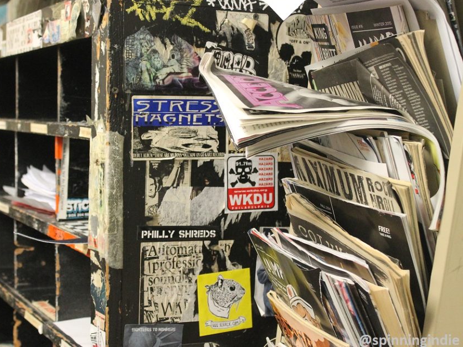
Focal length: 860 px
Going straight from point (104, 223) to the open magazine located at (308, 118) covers 44.4 cm.
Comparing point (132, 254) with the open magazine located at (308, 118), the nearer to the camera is the open magazine located at (308, 118).
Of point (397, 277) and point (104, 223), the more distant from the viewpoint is point (104, 223).
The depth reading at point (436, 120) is 117.6 cm.
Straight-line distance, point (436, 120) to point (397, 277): 23.5 cm.
